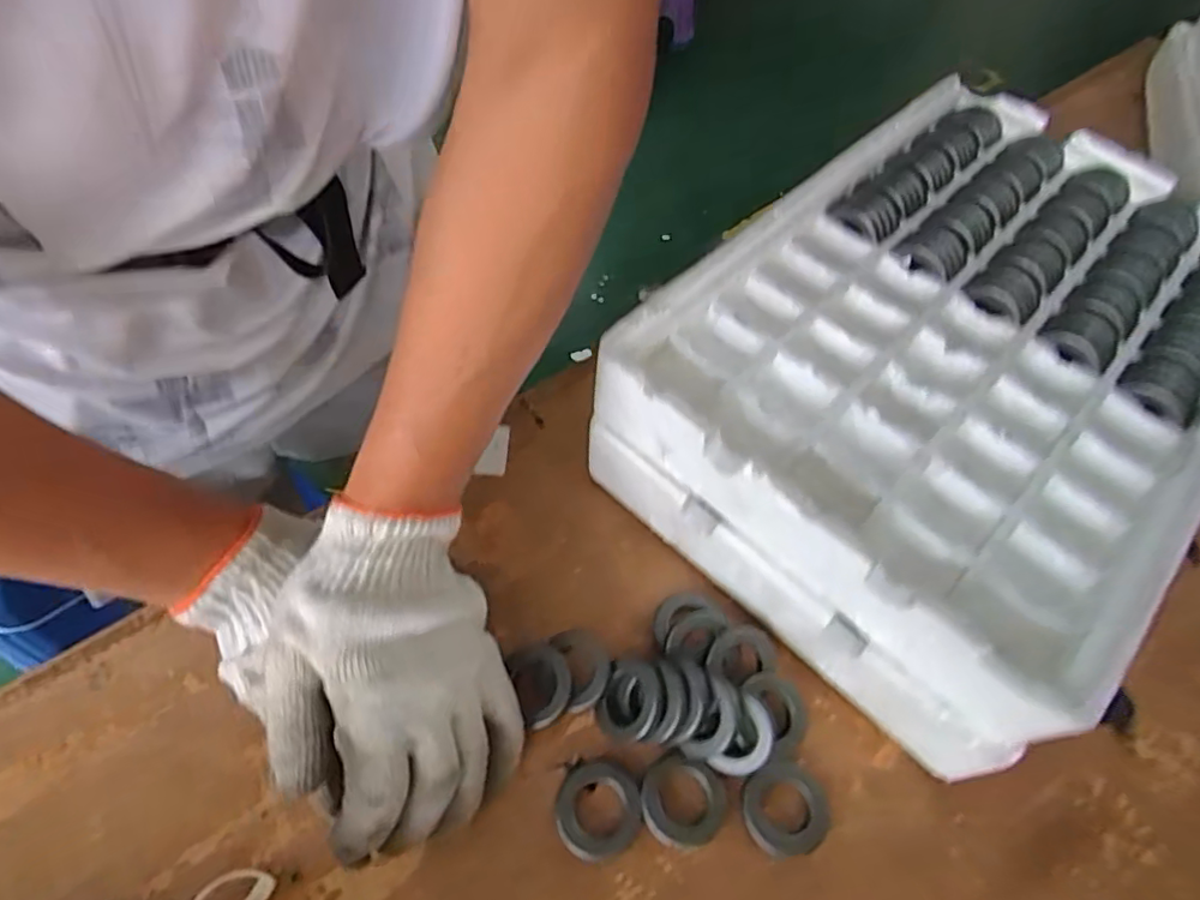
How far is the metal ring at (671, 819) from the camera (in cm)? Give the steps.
Opposite edges: (678, 752), (678, 847)
Physical span ≈ 5.0 cm
Apparent span = 847 - 752 = 95 px
Focal length ≈ 670 px
Depth = focal length · physical span / apparent span = 670 · 5.0 / 95 = 35.3 cm
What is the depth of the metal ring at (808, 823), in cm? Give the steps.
Opposite edges: (785, 760), (785, 857)
Physical span ≈ 5.1 cm
Apparent span = 857 - 760 = 97 px
Depth = focal length · physical span / apparent span = 670 · 5.1 / 97 = 35.2 cm
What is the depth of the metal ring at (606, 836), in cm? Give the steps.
Opposite edges: (597, 758), (597, 861)
Physical span ≈ 5.4 cm
Apparent span = 861 - 758 = 103 px
Depth = focal length · physical span / apparent span = 670 · 5.4 / 103 = 35.1 cm
